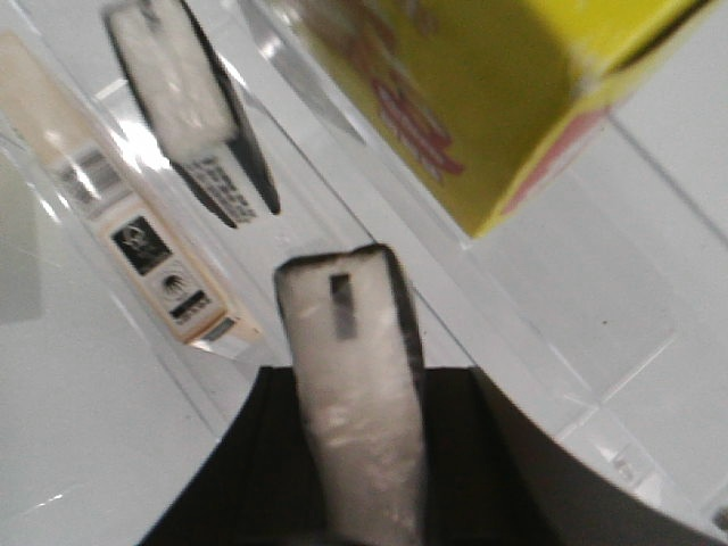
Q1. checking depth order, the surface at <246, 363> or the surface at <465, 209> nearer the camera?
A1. surface at <465, 209>

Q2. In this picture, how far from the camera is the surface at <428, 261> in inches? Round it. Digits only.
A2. 12

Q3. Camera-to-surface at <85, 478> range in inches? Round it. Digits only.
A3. 11

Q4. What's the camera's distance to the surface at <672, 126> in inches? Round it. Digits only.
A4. 13

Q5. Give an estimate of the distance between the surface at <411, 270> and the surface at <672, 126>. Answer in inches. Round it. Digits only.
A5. 7

